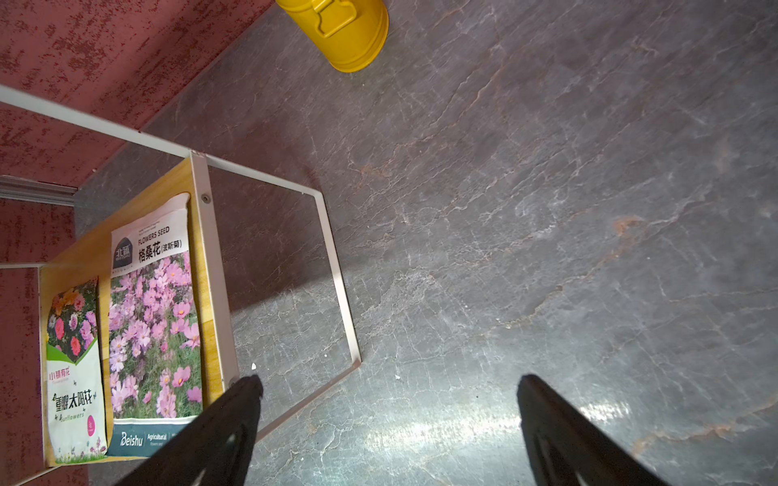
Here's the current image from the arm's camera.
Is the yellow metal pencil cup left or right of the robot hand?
Left for the yellow metal pencil cup.
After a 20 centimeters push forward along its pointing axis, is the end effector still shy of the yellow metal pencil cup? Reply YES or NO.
YES.
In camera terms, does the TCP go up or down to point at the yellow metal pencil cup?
Move up in the image.
